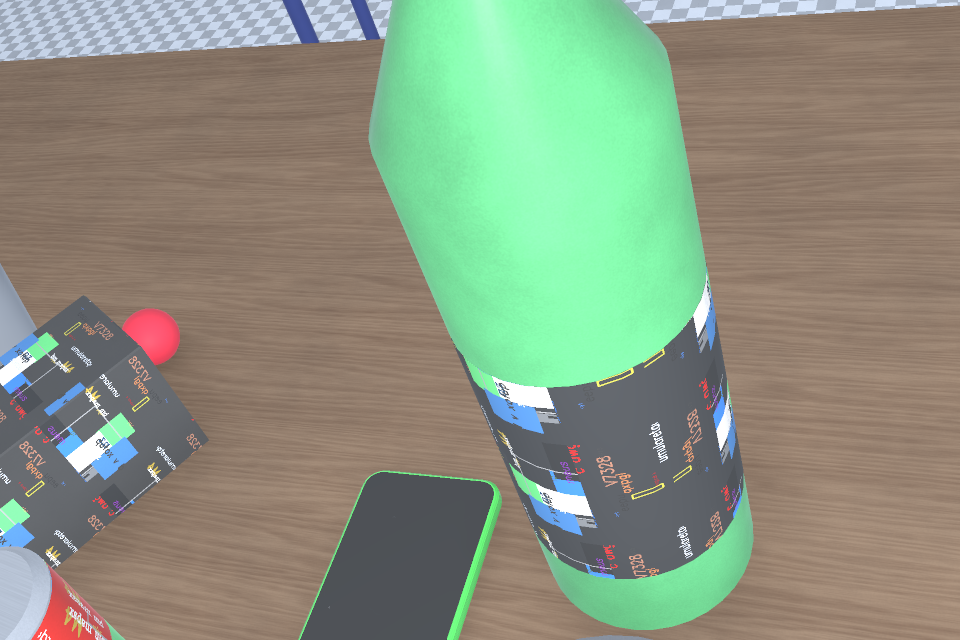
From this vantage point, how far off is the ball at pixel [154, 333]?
62.1 cm
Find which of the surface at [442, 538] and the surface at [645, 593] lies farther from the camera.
The surface at [442, 538]
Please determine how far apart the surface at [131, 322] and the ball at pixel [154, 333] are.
1.5 cm
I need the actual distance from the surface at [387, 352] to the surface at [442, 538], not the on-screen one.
13.3 cm
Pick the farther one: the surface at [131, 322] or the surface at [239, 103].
The surface at [239, 103]
